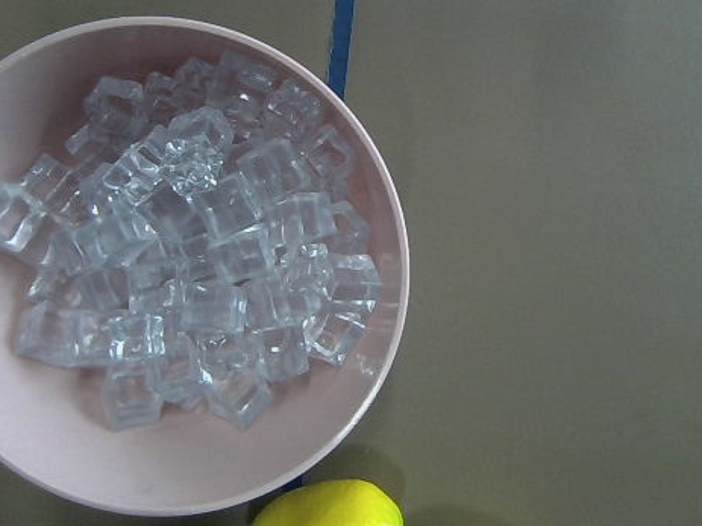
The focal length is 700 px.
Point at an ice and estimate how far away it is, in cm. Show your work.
Position in the image: (131, 403)
Edges: (104, 400), (151, 391)
Apparent span = √((151 - 104)² + (400 - 391)²) = 48 px
Actual span ≈ 2.4 cm
Depth = focal length · actual span / apparent span = 700 · 2.4 / 48 = 35.0 cm
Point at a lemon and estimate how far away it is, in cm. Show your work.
Position in the image: (343, 505)
Edges: (267, 505), (396, 505)
Apparent span = 396 - 267 = 129 px
Actual span ≈ 6.7 cm
Depth = focal length · actual span / apparent span = 700 · 6.7 / 129 = 36.4 cm
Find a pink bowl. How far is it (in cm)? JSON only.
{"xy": [29, 411], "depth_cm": 30.9}
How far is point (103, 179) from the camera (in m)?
0.309
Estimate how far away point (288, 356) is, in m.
0.326
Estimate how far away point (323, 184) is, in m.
0.319
